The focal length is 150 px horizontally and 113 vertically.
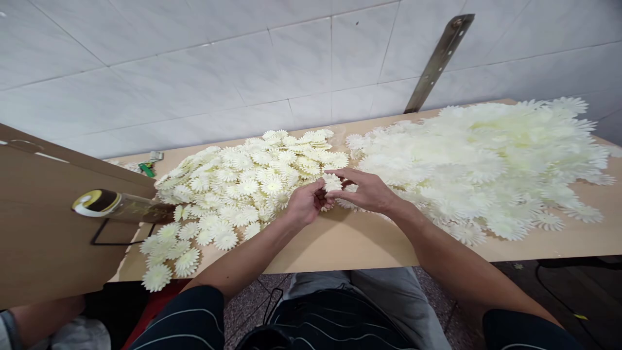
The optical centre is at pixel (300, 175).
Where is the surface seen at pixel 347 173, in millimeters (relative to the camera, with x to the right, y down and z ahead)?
(90, -6, 290)

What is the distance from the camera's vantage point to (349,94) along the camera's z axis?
52.1cm

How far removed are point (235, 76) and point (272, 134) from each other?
0.238m

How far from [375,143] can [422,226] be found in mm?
305

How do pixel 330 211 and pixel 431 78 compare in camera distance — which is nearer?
pixel 330 211

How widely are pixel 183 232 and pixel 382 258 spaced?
488 mm

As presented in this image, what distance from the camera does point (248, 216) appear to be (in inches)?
15.41

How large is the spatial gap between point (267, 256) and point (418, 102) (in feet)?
2.601

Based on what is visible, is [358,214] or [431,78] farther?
[431,78]

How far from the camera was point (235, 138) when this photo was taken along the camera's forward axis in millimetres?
689

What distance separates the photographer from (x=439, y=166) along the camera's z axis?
0.314m

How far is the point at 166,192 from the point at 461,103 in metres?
1.144

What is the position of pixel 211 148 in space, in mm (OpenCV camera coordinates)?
(-362, -148, 616)

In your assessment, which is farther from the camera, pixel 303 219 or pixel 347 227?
pixel 347 227

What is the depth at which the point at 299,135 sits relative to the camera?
0.587 m

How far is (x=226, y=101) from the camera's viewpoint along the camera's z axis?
0.517m

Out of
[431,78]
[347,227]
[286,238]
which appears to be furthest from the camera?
[431,78]

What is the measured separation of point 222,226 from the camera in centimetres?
38.9

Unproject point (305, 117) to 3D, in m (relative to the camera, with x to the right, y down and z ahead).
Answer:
(0.019, -0.308, 0.597)

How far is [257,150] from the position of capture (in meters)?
0.445

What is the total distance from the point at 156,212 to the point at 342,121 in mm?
736

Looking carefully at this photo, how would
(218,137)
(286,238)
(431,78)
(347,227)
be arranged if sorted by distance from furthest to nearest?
(218,137) > (431,78) > (347,227) > (286,238)

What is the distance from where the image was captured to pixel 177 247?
38.5cm
